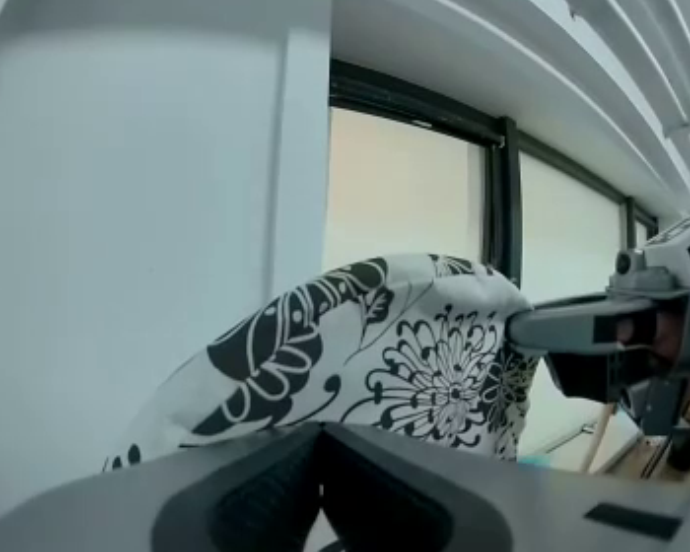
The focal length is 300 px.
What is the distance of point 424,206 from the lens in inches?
43.08

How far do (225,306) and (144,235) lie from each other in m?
0.191

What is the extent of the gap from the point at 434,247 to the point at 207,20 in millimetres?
995

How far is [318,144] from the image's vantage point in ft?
1.819

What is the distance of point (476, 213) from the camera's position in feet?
3.955

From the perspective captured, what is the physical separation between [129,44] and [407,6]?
0.695 meters

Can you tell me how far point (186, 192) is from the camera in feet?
1.545

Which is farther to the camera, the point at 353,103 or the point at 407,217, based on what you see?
the point at 407,217

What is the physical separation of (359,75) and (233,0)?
521 mm

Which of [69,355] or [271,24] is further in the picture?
[271,24]

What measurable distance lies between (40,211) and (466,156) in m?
1.383

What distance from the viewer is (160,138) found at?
17.65 inches

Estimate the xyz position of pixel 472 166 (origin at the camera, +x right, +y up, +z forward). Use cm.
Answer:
(54.8, 46.4, 119.5)

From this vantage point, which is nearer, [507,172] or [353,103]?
[353,103]

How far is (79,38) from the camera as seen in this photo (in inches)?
14.23

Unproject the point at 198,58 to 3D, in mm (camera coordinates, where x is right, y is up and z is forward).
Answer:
(-280, 434, 465)

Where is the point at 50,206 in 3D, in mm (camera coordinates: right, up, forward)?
(-512, 124, 371)

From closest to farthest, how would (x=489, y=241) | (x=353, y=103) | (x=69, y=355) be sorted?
(x=69, y=355) < (x=353, y=103) < (x=489, y=241)

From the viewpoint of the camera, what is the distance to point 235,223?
507 millimetres

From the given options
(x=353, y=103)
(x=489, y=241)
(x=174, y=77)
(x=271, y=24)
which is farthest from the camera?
(x=489, y=241)

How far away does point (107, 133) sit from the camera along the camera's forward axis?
408 mm

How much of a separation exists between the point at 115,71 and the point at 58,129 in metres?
0.155

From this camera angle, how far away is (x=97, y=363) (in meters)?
0.411
